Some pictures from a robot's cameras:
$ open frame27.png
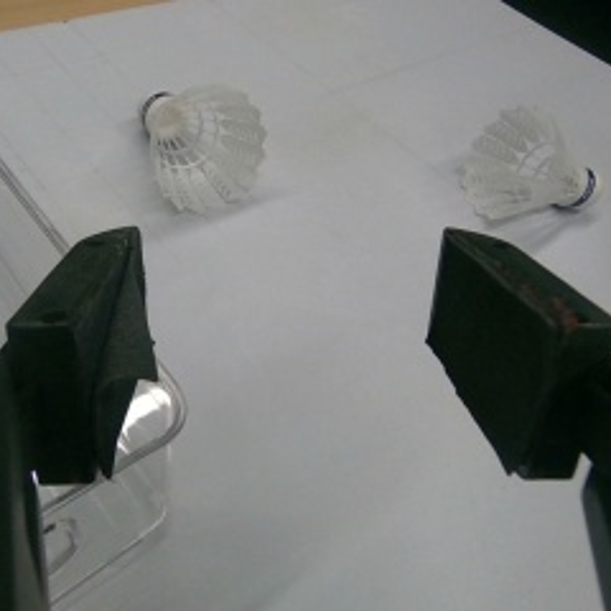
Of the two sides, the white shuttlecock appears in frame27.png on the left.
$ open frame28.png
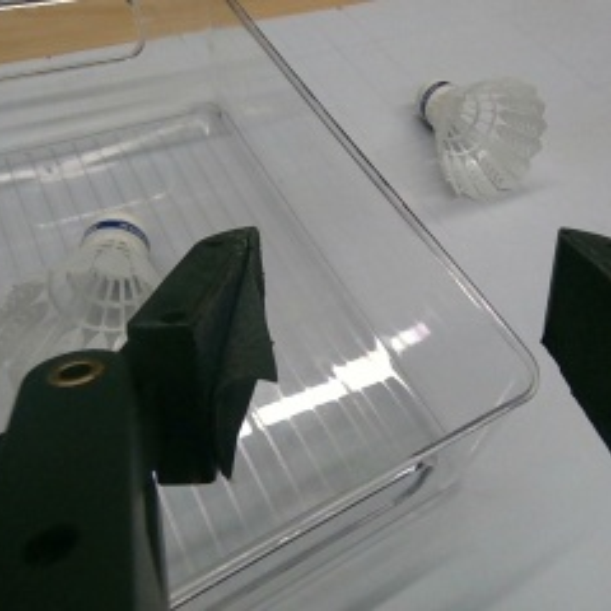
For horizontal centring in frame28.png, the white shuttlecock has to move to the left.
